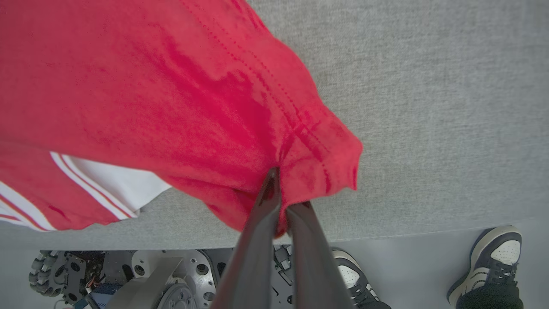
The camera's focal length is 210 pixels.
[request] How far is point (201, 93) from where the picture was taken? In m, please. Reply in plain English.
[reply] From the lens, point (201, 93) is about 0.112 m away.
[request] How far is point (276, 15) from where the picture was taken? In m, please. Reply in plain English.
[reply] From the lens, point (276, 15) is about 0.104 m away.
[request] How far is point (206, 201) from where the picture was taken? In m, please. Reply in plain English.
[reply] From the lens, point (206, 201) is about 0.135 m away.
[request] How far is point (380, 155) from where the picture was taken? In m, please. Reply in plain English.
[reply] From the lens, point (380, 155) is about 0.129 m away.
